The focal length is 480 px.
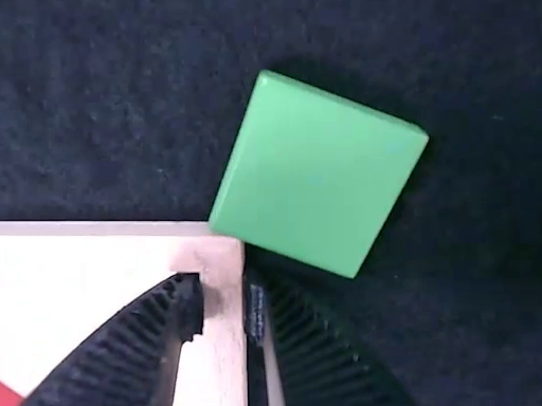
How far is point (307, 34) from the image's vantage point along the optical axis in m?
0.096

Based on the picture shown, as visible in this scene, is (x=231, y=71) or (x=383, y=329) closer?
(x=231, y=71)

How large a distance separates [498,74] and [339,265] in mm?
49

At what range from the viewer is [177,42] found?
9.7cm

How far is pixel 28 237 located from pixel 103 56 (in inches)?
1.83

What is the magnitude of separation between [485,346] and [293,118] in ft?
0.259

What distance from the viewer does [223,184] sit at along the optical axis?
0.097 metres

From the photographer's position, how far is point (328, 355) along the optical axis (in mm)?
96

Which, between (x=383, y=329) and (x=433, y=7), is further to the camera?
(x=383, y=329)

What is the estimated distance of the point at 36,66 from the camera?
98 mm

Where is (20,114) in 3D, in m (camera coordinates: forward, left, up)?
(0.102, 0.054, 0.019)

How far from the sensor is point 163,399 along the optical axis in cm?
9.3

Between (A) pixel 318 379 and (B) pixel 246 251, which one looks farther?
(B) pixel 246 251

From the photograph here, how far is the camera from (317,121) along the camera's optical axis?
0.297 ft

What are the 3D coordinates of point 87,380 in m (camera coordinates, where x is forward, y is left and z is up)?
(0.088, 0.034, -0.033)

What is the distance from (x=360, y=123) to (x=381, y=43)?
0.018m

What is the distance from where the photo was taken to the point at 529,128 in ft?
0.336

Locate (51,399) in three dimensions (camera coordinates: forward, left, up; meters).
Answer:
(0.084, 0.039, -0.035)

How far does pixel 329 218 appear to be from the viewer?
0.324 feet

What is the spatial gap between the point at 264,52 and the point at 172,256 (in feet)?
0.167

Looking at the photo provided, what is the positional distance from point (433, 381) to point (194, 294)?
6.8 centimetres
